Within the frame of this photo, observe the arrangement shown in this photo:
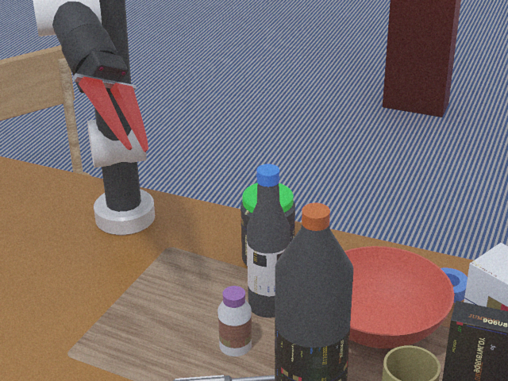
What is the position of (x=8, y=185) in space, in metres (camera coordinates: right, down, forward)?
(-0.440, -0.009, 1.577)

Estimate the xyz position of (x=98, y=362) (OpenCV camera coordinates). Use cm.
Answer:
(-21.1, 23.3, 119.5)

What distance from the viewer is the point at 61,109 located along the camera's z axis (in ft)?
12.722

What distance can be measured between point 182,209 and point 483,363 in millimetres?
651

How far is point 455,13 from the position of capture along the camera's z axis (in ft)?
11.561

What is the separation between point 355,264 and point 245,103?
2.654m

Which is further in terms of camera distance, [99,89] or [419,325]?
[419,325]

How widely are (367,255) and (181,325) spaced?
292 millimetres

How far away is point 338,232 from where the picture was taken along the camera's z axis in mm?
1441

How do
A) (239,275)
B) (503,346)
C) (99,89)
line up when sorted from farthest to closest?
(239,275), (99,89), (503,346)

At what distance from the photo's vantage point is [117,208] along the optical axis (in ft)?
4.710

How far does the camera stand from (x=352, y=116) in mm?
3787

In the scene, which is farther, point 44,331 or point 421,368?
point 44,331

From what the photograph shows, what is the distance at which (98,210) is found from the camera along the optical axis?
1443 millimetres

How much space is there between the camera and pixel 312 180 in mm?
3355

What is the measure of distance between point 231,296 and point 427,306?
29.2 centimetres

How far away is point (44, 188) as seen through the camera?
156.6 cm
